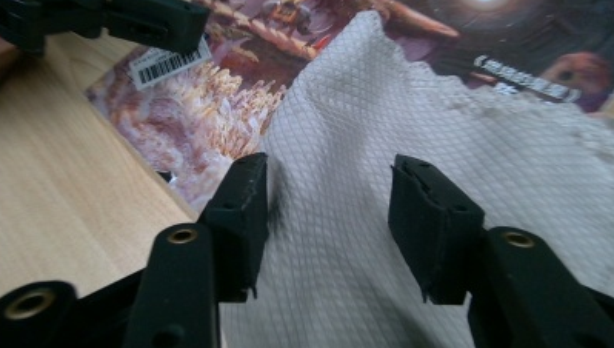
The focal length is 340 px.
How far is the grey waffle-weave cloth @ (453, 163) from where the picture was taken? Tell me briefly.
It's 11.2 centimeters away.
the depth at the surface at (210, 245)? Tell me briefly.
The surface at (210, 245) sits about 6.6 centimeters away.
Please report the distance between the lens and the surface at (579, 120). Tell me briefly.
11.1 centimeters.
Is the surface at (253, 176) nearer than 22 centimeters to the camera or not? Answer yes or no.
Yes
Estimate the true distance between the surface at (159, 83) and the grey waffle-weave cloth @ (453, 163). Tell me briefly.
I'd say 14.4 centimeters.
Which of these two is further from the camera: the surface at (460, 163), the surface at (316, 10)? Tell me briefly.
My answer is the surface at (316, 10).
